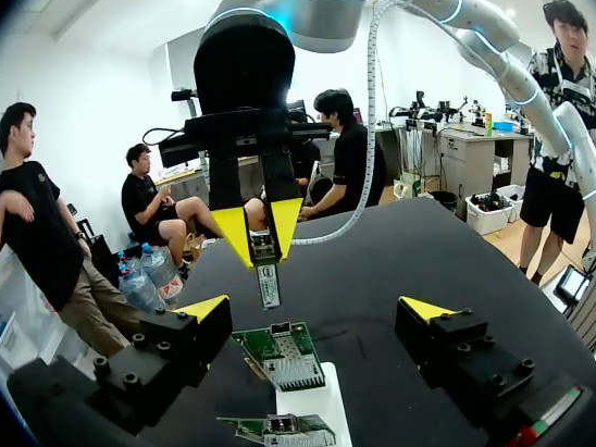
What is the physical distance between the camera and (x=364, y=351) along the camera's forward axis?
270mm

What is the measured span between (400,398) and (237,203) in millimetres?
277

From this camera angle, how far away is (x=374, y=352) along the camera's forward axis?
0.264 m

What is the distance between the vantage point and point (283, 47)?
0.111 metres

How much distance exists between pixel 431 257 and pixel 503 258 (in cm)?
16.6

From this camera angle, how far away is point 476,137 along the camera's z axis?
1300mm

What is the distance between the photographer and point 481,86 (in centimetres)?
175.6

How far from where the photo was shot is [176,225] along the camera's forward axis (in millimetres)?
1559

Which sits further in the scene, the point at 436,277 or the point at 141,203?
the point at 141,203

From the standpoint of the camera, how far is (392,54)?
82.71 inches

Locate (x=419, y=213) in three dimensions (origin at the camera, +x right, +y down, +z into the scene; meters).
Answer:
(0.322, -0.024, 0.549)

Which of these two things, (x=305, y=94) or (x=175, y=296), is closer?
(x=175, y=296)

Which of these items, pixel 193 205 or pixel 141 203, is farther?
pixel 193 205

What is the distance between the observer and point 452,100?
2.178m

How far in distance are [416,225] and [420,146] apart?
7.073 feet

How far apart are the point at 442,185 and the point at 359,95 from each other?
1489 millimetres

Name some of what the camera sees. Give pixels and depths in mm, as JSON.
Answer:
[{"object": "optical module", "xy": [269, 286], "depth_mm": 150}]

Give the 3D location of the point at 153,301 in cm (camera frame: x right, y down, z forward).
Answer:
(-105.6, 57.4, 136.2)
